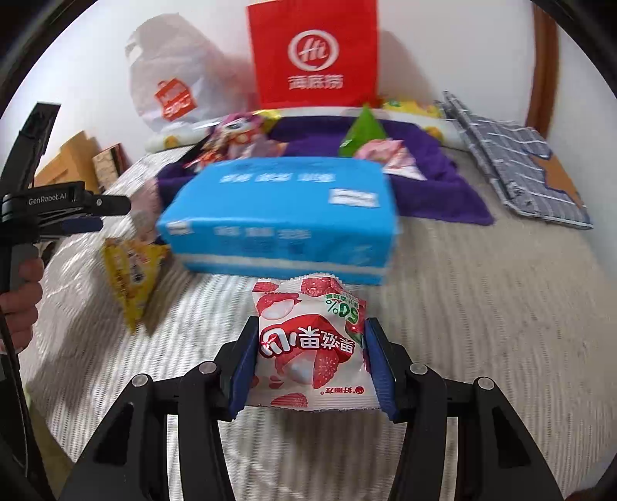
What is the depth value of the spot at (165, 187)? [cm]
21.6cm
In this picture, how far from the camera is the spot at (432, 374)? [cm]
7.0cm
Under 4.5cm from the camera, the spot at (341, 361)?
no
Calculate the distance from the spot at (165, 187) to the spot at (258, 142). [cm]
11.6cm
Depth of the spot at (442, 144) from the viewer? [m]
0.336m
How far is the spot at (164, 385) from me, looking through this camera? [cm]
6.6cm
